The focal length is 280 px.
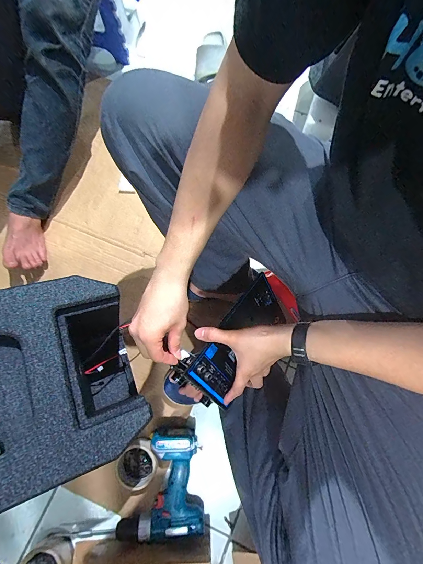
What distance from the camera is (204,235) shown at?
35.7cm

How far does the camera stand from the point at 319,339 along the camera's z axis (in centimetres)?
34.2

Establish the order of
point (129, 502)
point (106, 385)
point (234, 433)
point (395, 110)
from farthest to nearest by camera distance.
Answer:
1. point (129, 502)
2. point (106, 385)
3. point (234, 433)
4. point (395, 110)

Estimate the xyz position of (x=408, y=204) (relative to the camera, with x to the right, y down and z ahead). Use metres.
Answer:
(0.209, -0.082, 0.292)

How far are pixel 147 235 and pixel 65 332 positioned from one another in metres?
0.468

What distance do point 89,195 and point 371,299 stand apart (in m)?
0.794

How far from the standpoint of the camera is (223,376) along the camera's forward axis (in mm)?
461

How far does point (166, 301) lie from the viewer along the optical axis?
36.5cm

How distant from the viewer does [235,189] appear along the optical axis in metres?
0.349

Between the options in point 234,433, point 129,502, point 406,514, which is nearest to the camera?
point 406,514

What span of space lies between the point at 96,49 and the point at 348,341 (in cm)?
116.0

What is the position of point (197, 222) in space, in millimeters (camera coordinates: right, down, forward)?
(-18, -75, 348)

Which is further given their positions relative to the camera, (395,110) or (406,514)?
(406,514)

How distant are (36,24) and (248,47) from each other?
0.593 m

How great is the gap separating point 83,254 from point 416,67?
0.766 m

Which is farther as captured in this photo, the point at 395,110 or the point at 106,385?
the point at 106,385

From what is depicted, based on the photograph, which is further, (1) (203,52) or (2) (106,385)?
(1) (203,52)

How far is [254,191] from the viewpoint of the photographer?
39.1 cm

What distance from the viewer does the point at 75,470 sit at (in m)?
0.316

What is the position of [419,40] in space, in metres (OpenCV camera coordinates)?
(0.150, -0.174, 0.199)

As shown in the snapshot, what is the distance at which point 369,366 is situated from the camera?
0.315m

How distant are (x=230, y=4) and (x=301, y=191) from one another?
2254 mm

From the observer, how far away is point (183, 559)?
0.533 meters
